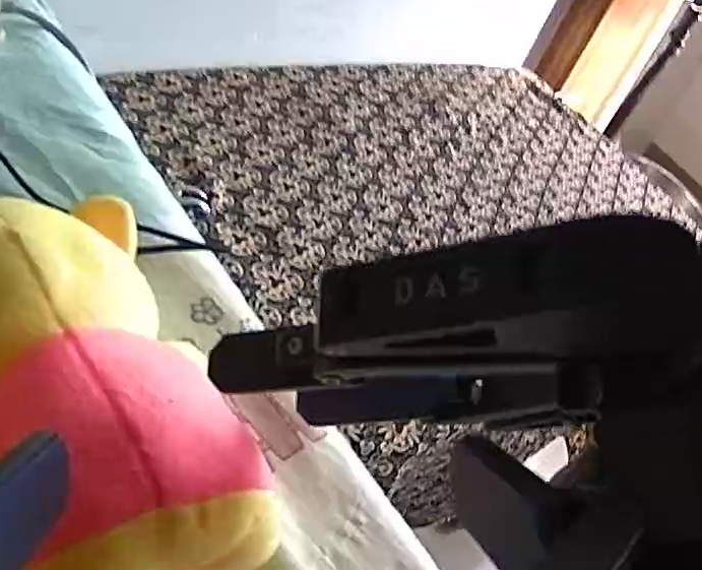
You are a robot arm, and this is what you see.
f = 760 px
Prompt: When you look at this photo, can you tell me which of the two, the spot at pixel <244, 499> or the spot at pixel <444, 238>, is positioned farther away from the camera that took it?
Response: the spot at pixel <444, 238>

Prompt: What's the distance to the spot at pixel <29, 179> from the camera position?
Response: 400 mm

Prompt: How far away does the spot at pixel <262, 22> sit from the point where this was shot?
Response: 833 mm

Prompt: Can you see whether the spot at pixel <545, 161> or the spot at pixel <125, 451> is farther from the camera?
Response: the spot at pixel <545, 161>

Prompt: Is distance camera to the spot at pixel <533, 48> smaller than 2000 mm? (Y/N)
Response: Y

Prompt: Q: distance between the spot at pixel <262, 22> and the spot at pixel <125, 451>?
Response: 710 mm

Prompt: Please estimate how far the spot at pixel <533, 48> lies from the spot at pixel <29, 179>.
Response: 1039 mm

